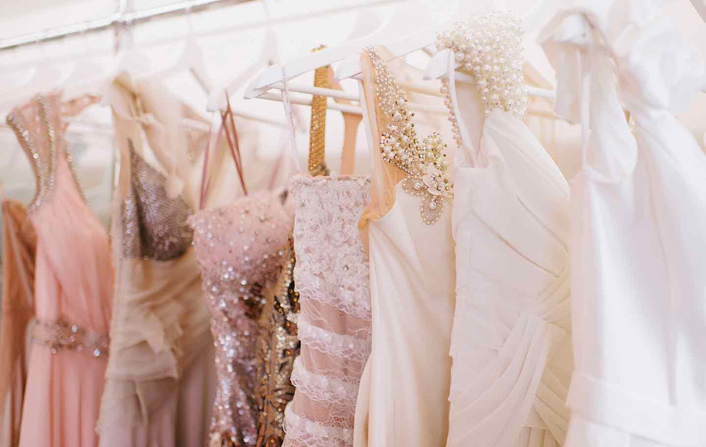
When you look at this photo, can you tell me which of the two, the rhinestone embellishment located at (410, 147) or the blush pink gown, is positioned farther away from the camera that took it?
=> blush pink gown
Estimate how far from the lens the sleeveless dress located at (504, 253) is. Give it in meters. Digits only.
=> 0.997
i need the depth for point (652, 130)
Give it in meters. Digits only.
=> 0.884
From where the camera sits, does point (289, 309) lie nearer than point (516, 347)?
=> No.
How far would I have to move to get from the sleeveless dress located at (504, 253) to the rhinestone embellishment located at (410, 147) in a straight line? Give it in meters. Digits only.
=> 0.194
